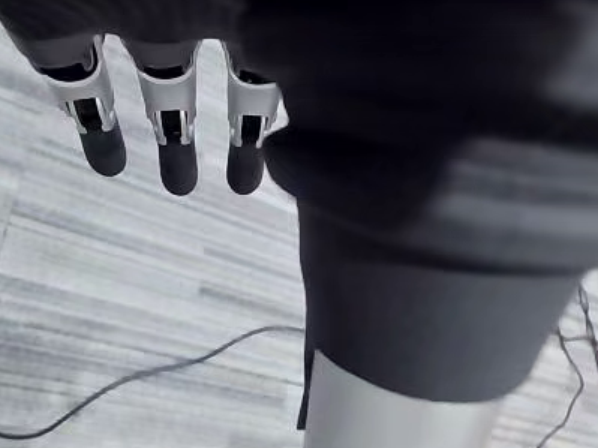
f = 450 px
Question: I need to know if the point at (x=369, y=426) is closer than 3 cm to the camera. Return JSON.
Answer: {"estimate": false}

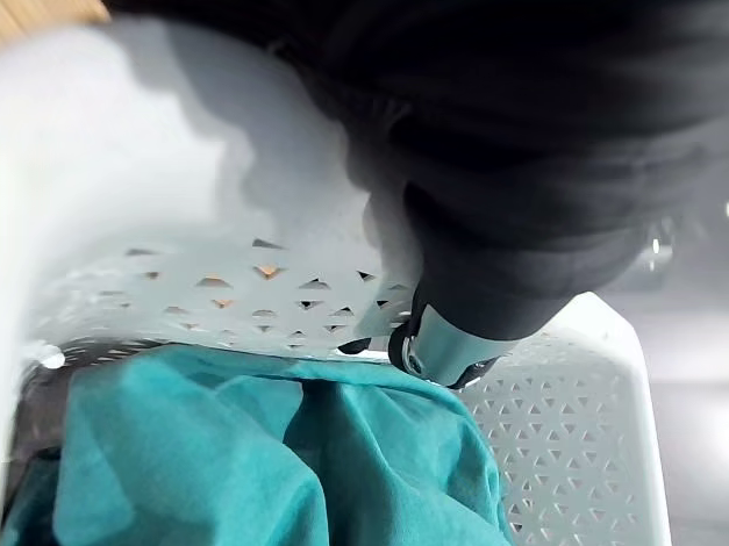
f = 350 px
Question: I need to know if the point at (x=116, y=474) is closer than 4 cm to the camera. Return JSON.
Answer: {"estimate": false}

